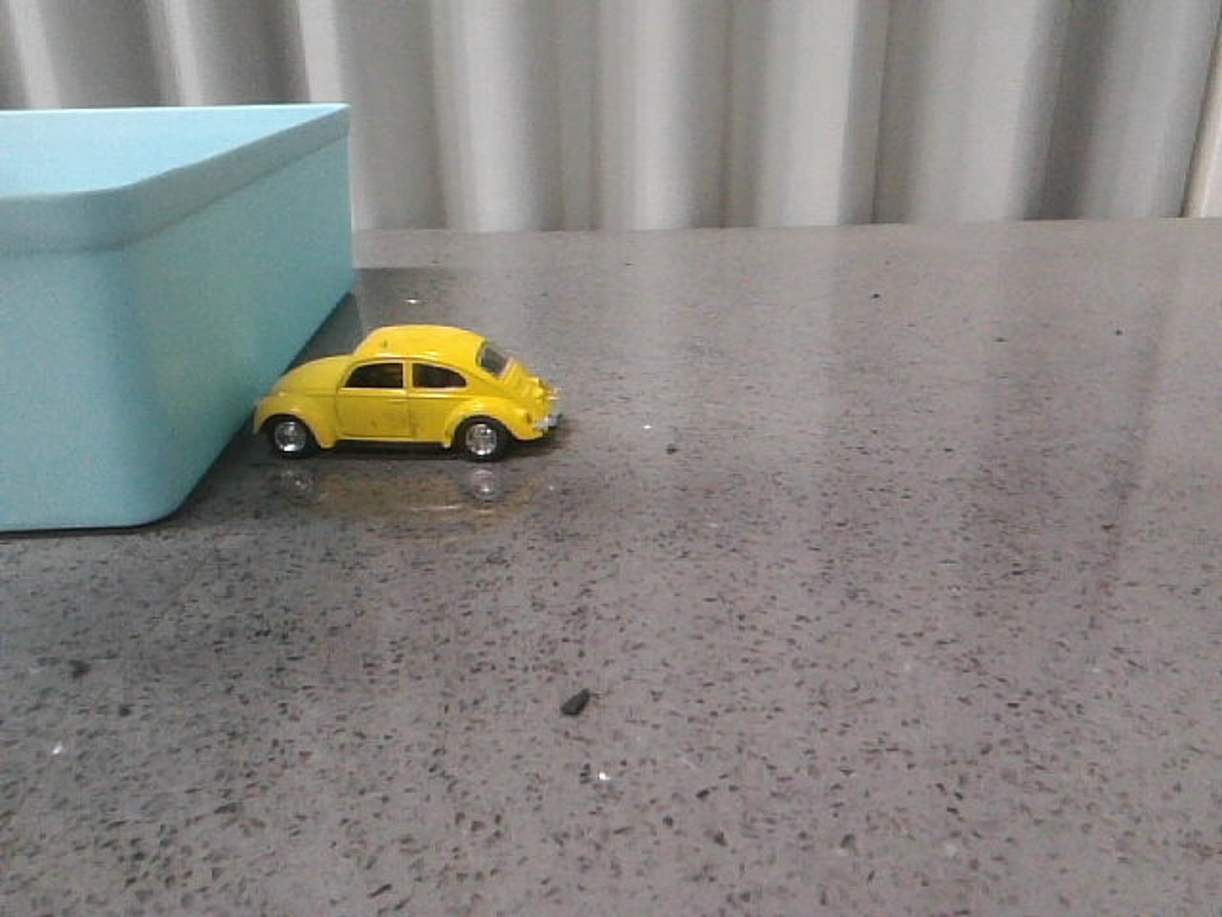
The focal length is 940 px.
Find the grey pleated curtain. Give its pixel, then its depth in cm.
(657, 111), 69.0 cm
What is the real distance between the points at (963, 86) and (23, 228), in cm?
66.8
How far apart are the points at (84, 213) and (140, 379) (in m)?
0.05
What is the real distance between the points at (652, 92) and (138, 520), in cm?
52.3
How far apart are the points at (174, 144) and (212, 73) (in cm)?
20.0
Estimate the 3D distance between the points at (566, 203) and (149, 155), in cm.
33.0
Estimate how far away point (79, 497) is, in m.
0.28
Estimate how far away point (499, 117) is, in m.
0.69
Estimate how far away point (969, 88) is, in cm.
70.9
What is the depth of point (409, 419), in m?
0.33
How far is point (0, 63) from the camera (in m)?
0.77
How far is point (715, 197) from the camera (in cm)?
80.0
